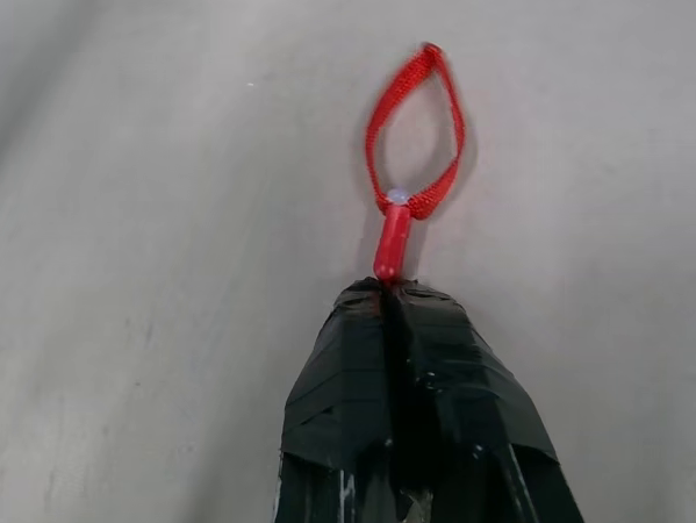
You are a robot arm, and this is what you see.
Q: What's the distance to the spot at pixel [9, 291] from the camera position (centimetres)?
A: 11.7 cm
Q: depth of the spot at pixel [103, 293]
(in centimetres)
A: 11.3 cm
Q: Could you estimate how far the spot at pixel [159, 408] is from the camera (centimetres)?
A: 9.9 cm
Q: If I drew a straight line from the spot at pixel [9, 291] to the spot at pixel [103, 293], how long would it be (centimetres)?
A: 2.8 cm
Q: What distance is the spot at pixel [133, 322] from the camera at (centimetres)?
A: 10.8 cm
